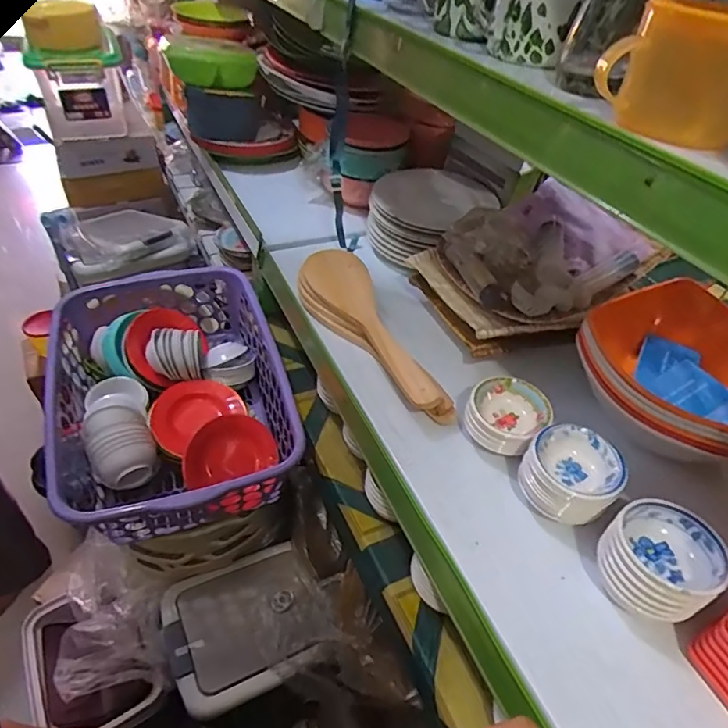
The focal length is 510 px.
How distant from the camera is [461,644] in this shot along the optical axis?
0.551 metres

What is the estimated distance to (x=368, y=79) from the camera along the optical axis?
89.3 centimetres

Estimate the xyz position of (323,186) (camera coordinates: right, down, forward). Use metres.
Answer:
(-0.075, -0.331, 0.957)

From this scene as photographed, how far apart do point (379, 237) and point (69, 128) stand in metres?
0.865

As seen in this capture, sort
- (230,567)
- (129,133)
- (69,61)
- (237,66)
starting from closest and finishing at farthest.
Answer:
(230,567), (237,66), (69,61), (129,133)

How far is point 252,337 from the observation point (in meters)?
0.897

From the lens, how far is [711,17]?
0.292 m

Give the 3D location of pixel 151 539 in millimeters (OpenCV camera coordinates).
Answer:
(-301, 248, 727)

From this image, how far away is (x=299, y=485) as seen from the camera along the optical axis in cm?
84.3

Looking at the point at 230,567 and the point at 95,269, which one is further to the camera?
the point at 95,269

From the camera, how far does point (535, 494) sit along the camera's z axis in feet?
1.748

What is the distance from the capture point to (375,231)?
849 mm

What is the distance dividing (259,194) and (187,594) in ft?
2.502

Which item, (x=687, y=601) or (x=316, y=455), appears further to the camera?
(x=316, y=455)

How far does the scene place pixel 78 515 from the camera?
589 mm

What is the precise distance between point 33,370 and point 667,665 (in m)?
1.744

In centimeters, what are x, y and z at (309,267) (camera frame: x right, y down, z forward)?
(-7.9, -14.1, 75.2)

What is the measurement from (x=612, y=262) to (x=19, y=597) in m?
1.592

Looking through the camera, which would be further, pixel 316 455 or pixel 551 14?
pixel 316 455

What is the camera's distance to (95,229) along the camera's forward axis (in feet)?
3.719

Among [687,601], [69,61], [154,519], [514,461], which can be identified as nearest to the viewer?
[687,601]

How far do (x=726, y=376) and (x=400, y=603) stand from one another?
47.5cm

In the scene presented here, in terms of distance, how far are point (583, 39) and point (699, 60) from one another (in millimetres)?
153
